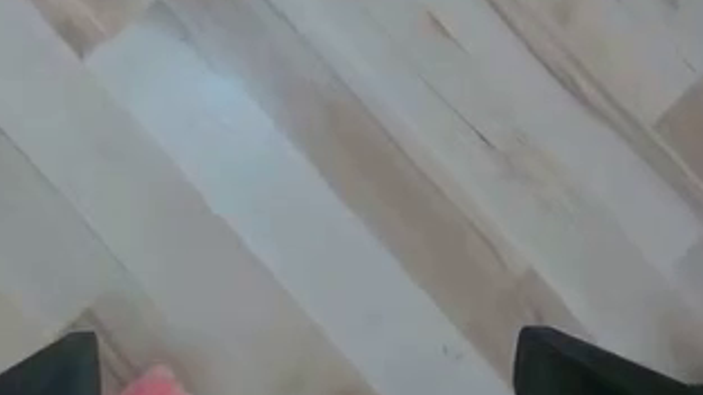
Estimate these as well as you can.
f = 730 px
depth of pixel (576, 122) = 34.9 cm
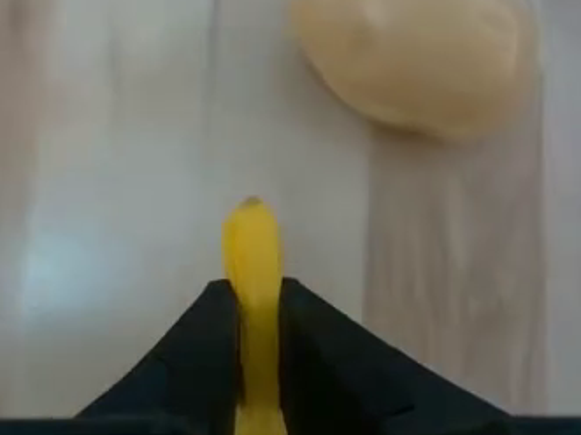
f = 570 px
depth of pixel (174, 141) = 14.7 cm
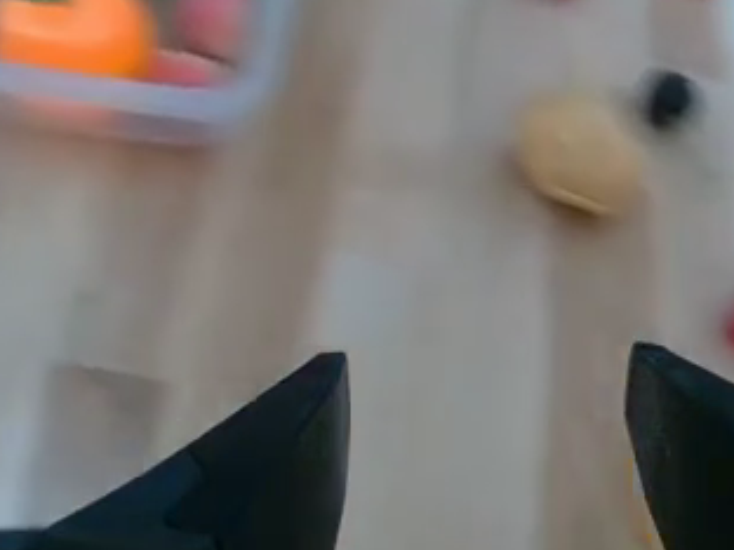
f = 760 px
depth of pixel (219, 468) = 7.2 cm
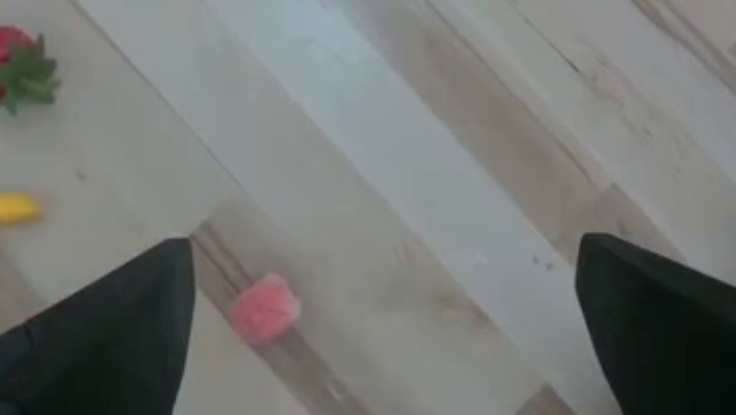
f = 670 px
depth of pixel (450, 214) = 31.3 cm
